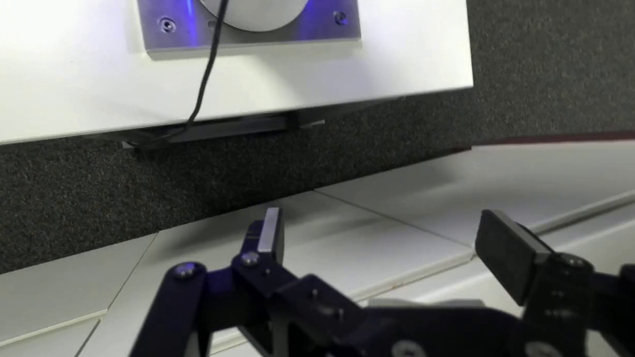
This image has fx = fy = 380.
Query: Where along the depth axis is the white cupboard fronts at (355, 235), counting from the camera in metres?
Result: Around 0.7 m.
Query: Where along the depth axis is point (103, 184), counting from the camera in metres?
Result: Around 1.2 m.
Query: Where along the depth axis is point (109, 68), counting from the camera in metres?
Result: Around 0.4 m.
Query: Where along the depth axis is point (106, 219), counting from the camera in metres?
Result: Around 1.3 m.
Query: Where along the depth axis is point (503, 30), counting from the camera in metres?
Result: Around 1.8 m.
Query: Where along the depth axis is point (163, 155), counting from the camera in metres?
Result: Around 1.3 m.
Query: distance camera point (331, 159)
Measure in metres.
Result: I'd estimate 1.5 m.
